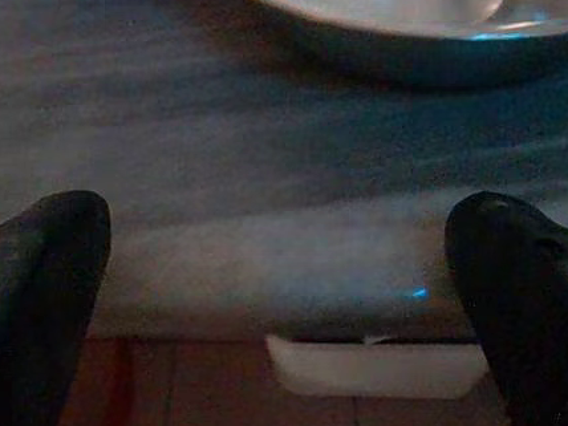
The depth at the spot at pixel 422,96 is 14.6 centimetres.
The spot at pixel 90,52 sits 17.6 centimetres from the camera.
From where the picture was taken, the spot at pixel 213,170 is about 13.4 centimetres away.
From the spot at pixel 90,52 to the spot at pixel 422,96 it is 10.9 centimetres.
The distance from the camera to the spot at pixel 336,138 is 13.9 centimetres.
Comparing the spot at pixel 226,118 and the spot at pixel 263,239, the smaller distance from the camera belongs to the spot at pixel 263,239.
The spot at pixel 59,175 is at a depth of 13.7 centimetres.
